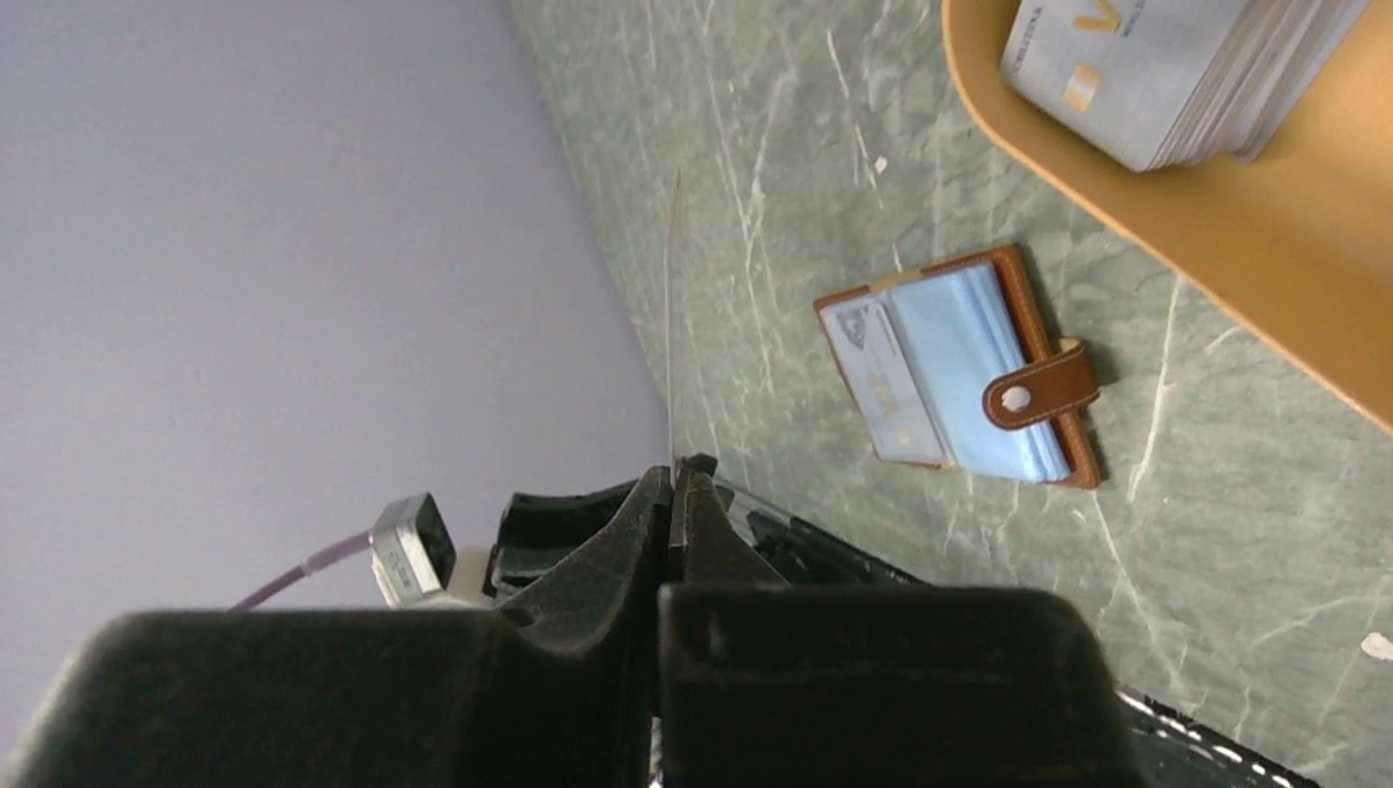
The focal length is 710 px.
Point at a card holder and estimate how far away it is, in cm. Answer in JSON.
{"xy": [935, 307], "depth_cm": 30.7}
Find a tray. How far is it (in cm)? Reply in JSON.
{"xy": [1268, 229], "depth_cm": 18.0}
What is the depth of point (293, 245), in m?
0.70
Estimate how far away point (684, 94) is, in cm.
46.0
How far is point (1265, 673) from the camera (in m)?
0.25
